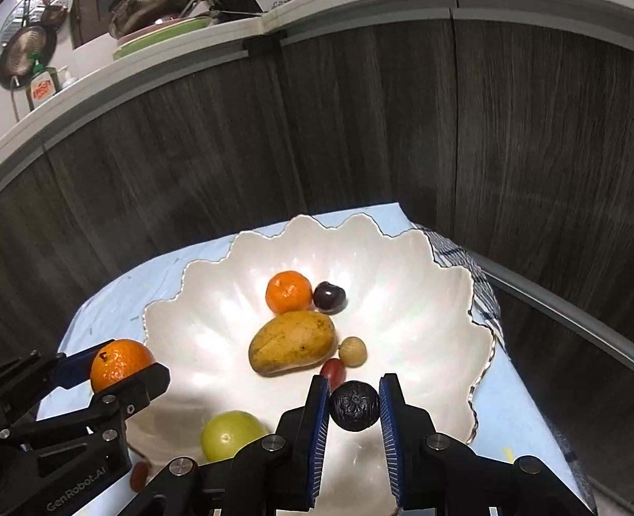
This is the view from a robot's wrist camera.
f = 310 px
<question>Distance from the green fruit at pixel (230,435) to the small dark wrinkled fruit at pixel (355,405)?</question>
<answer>roughly 11.1 centimeters</answer>
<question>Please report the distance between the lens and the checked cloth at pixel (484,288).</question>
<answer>Estimated at 27.9 centimeters.</answer>
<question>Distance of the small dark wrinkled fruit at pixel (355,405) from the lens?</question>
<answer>Depth: 9.9 centimeters.</answer>
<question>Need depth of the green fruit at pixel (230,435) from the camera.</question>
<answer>Around 16.5 centimeters.</answer>
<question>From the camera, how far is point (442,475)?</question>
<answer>The camera is 5.5 centimeters from point (442,475).</answer>
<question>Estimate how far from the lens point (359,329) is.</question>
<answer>About 26.5 centimeters from the camera.</answer>
